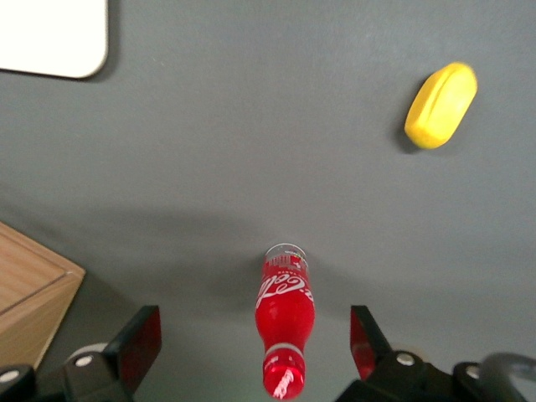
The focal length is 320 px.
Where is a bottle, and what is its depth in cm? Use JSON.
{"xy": [286, 303], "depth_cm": 26.9}
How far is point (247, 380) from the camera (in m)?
0.425
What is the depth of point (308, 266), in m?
0.384
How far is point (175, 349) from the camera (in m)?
0.417
